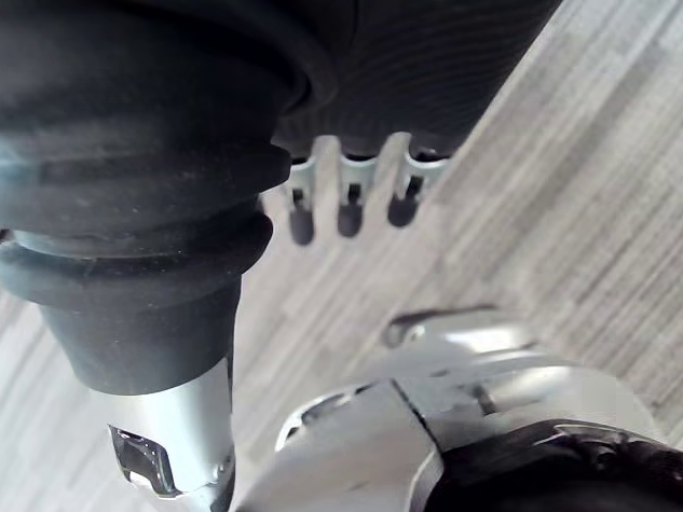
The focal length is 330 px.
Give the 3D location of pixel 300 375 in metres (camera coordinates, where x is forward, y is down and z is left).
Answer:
(0.556, 0.209, 0.072)

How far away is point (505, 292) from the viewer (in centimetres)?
48.9

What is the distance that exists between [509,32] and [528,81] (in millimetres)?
578

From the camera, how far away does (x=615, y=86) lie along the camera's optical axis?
1.592 ft

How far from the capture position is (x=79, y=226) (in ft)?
0.134

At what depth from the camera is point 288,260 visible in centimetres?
58.5

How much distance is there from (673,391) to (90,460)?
1051 mm

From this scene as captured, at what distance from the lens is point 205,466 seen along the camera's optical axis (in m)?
0.111

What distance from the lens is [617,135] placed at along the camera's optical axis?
47.9 centimetres

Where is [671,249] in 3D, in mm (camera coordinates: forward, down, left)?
(448, -8, -445)

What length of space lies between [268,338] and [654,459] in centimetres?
52.8

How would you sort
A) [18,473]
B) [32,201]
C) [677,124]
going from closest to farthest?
[32,201] → [677,124] → [18,473]

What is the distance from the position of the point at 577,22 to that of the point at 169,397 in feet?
2.294

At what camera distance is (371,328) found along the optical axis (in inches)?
20.95

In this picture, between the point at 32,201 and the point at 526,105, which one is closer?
the point at 32,201

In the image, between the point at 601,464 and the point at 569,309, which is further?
the point at 569,309

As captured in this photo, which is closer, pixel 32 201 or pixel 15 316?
pixel 32 201

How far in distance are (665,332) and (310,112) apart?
0.588 meters

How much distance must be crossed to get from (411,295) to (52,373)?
2.735 feet

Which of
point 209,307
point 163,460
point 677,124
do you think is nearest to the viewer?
point 209,307

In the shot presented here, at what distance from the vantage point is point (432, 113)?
0.240 feet

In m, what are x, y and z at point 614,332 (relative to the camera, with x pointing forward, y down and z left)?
(0.452, 0.106, -0.373)

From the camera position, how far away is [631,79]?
0.481 m
